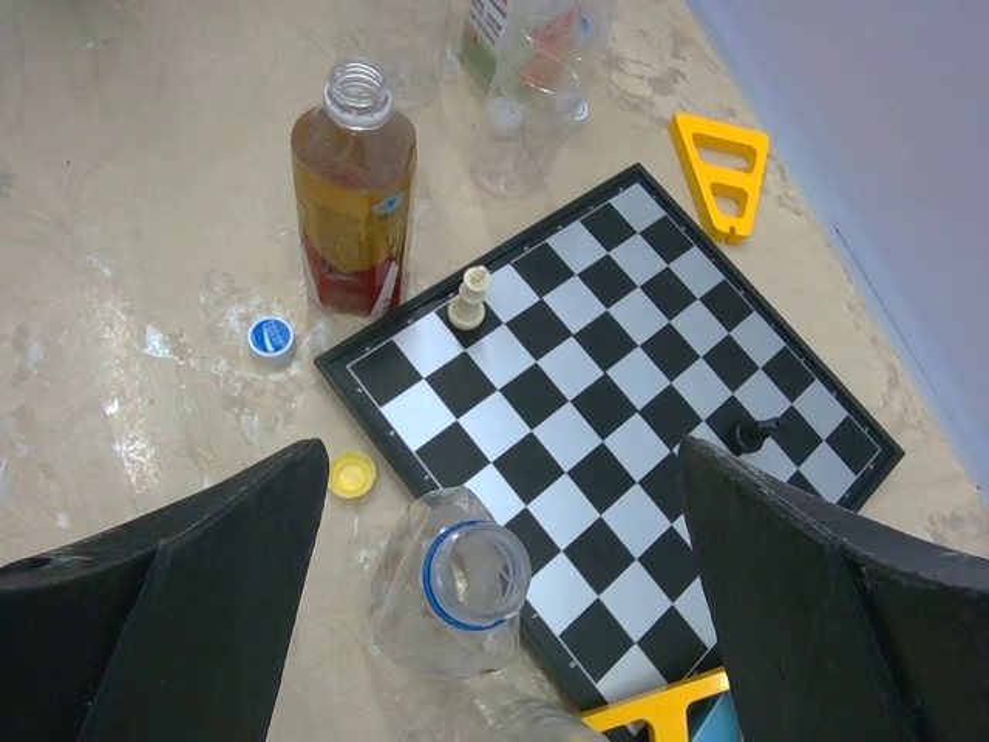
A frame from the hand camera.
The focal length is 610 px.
<question>To get the amber-brown bottle at [351, 142] sharp after focusing on the yellow triangle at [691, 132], would the focus have to move closer in?</question>
<answer>Yes.</answer>
<question>Using a heat-style depth colormap where near is light and far is dark, would the yellow triangle or the amber-brown bottle at [351, 142] be the lighter patch? Answer the amber-brown bottle at [351, 142] or the yellow triangle.</question>
<answer>The amber-brown bottle.</answer>
<question>If a tool sweeps the amber-brown bottle at [351, 142] rightward in the camera image, does the amber-brown bottle at [351, 142] get closer to the yellow triangle?</question>
<answer>Yes.</answer>
<question>If you covered the left half of this photo with your hand, would most of the yellow triangle still be visible?</question>
<answer>Yes.</answer>
